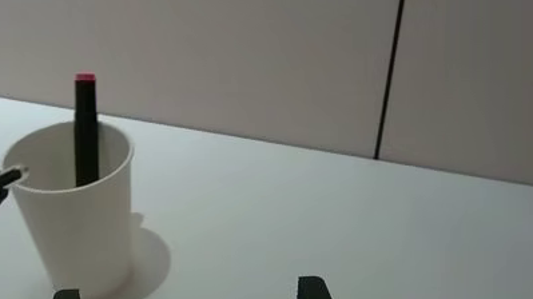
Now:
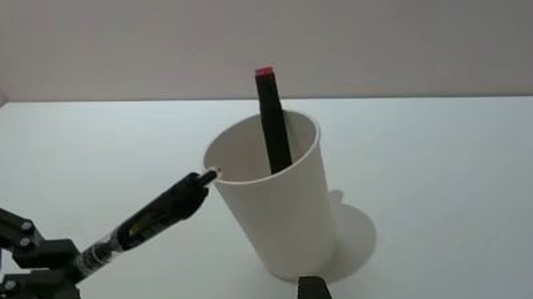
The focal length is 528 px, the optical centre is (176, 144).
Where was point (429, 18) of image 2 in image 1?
[249, 59]
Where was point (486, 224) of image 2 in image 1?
[272, 260]
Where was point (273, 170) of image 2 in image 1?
[78, 182]
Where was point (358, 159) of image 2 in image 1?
[165, 183]
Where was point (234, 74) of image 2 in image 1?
[54, 76]
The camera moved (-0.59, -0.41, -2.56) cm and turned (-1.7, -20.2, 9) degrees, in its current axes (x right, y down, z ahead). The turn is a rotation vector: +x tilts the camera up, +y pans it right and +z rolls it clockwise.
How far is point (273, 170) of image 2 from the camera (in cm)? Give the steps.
Same point in image 1: (78, 182)
Lens distortion: small
Without the rotation = (78, 182) rotated by (1.7, 20.2, -9) degrees = (271, 166)
Disparity in y = 166 - 170 = -4 px, too small to triangulate
Depth by eye ~ 39.2 cm
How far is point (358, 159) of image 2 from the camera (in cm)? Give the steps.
Same point in image 1: (165, 183)
Lens distortion: small
Without the rotation = (165, 183) rotated by (1.7, 20.2, -9) degrees = (362, 155)
Disparity in x = 362 - 358 = 4 px, too small to triangulate
Depth by eye ~ 47.7 cm
